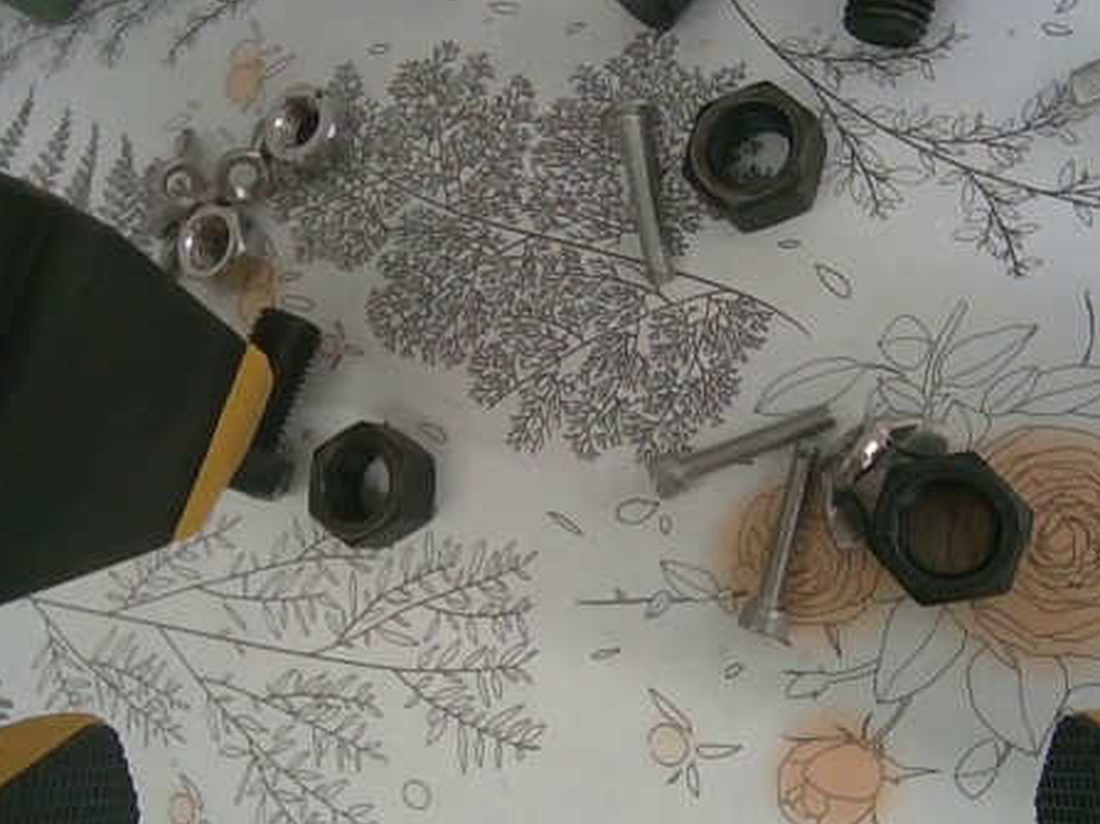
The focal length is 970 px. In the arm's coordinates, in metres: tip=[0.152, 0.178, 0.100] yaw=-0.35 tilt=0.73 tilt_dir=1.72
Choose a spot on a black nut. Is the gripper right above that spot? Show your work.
Black nut: pixel (754, 202)
Spot straight below the gripper: (787, 675)
Offset right in the picture ≈ 0.001 m
Offset up in the picture ≈ 0.084 m
Picture right, in the arm's axes = (cos(yaw), sin(yaw)) = (cos(-0.35), sin(-0.35)) = (0.939, -0.343)
Picture up, in the arm's axes = (-sin(yaw), cos(yaw)) = (0.343, 0.939)
Move = offset right * picture right + offset up * picture up = 0.001 * (0.939, -0.343) + 0.084 * (0.343, 0.939) = (0.030, 0.079) m
New position = tip + move = (0.152, 0.178) + (0.030, 0.079) = (0.182, 0.257) m
Length of the move = sqrt(0.030^2 + 0.079^2) = 0.085 m
Lined up (within 0.02 m)? 0.085 >= 0.02, so no
